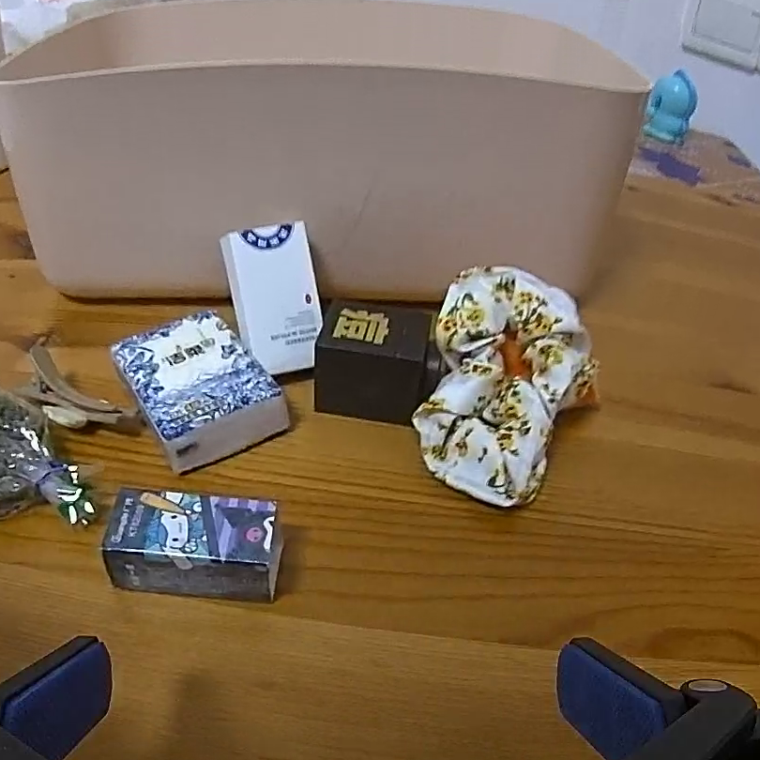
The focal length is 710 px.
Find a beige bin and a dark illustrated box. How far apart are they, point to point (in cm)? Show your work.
Beige bin: pixel (315, 172), depth ≈ 26.2 cm
Dark illustrated box: pixel (190, 546), depth ≈ 20.0 cm
Difference across the image ≈ 14.7 cm
Depth difference = 26.2 − 20.0 = 6.2 cm
Total distance = √(difference across the image² + depth difference²) = √(14.7² + 6.2²) = 16.0 cm
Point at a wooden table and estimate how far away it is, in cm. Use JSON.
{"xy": [724, 479], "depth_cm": 25.6}
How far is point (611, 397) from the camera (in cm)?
28.8
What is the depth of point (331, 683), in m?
0.196
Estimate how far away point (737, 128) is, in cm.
59.2
